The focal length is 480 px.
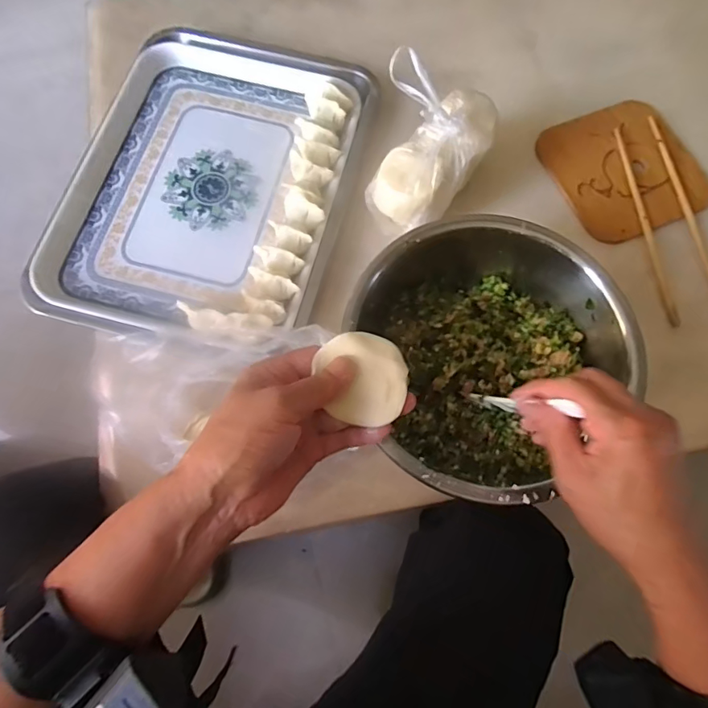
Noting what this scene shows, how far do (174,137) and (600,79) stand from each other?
531mm

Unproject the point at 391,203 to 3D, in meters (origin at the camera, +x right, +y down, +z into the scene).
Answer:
(0.035, -0.142, 0.452)

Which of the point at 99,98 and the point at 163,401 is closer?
the point at 163,401

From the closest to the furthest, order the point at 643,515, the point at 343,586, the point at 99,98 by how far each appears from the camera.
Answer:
the point at 643,515 → the point at 99,98 → the point at 343,586

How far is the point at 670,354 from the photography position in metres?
0.48

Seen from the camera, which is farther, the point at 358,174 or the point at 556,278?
the point at 358,174

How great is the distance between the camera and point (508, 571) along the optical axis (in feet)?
1.35

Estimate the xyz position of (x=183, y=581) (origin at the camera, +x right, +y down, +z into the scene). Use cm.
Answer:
(-9.2, 12.3, 25.9)

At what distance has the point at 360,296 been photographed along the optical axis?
380 millimetres

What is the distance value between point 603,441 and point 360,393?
140 millimetres

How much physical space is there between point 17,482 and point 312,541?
1.446ft

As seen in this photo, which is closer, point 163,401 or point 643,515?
point 643,515

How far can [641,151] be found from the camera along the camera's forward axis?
0.55 meters

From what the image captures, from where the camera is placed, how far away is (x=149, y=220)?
50.5 cm

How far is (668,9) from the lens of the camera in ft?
2.15

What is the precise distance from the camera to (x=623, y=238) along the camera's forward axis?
514mm

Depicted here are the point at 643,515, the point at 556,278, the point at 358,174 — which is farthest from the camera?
the point at 358,174

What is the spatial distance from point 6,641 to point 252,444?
0.14 metres

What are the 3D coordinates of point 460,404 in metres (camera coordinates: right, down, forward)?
(0.092, 0.044, 0.415)

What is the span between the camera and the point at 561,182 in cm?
54.1

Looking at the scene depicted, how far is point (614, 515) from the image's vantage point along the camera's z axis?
0.26 m

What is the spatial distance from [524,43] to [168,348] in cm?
57.9

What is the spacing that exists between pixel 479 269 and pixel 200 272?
0.29 metres
